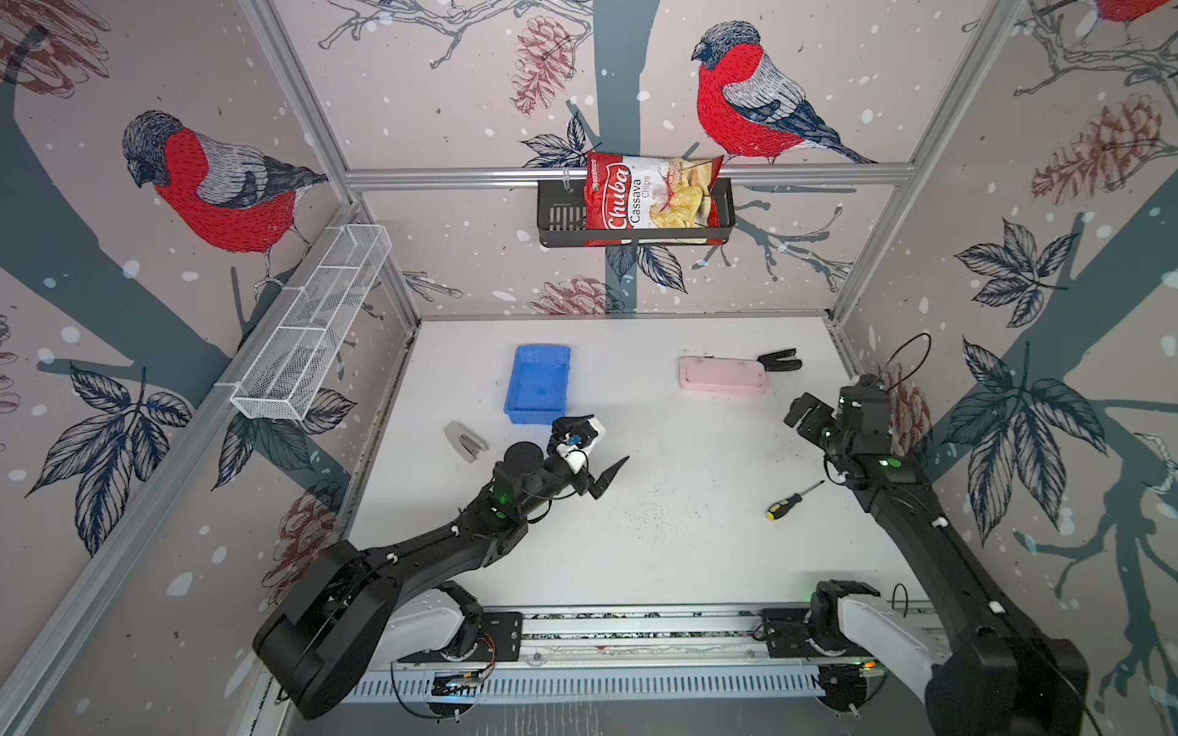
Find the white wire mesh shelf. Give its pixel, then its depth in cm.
(315, 311), 81.4 cm
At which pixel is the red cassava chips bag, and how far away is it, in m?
(626, 191), 0.885 m
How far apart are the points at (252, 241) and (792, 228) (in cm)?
109.3
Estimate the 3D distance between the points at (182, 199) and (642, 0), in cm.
76.4
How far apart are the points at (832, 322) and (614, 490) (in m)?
0.805
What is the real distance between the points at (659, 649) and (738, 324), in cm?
83.7
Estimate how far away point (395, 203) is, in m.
1.008
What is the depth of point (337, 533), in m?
0.910
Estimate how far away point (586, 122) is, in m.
0.897
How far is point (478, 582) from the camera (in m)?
0.824
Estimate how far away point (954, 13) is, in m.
0.757
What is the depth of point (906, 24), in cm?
77.0
